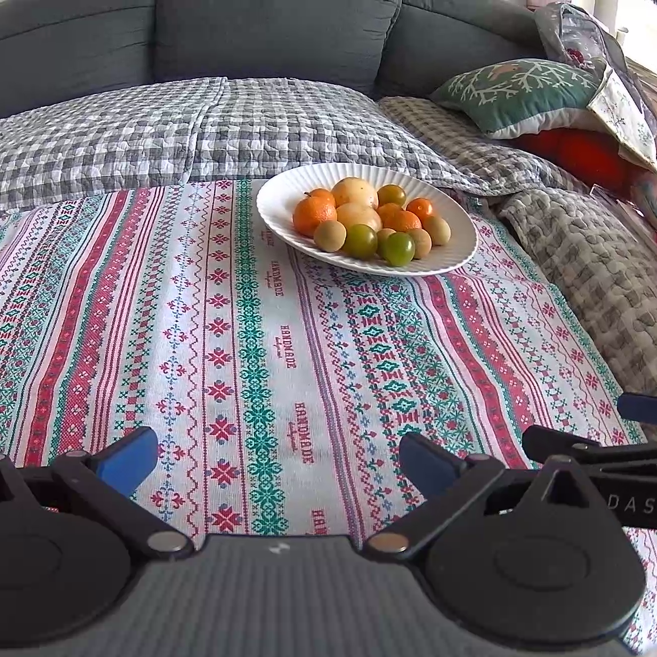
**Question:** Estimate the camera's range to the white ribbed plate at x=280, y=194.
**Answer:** 35.4 centimeters

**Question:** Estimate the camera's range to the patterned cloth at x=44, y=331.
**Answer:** 26.5 centimeters

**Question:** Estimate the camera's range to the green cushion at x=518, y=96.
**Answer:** 40.8 centimeters

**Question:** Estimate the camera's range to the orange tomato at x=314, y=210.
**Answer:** 29.6 centimeters

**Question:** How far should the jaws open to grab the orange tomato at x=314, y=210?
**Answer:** 3.6 centimeters

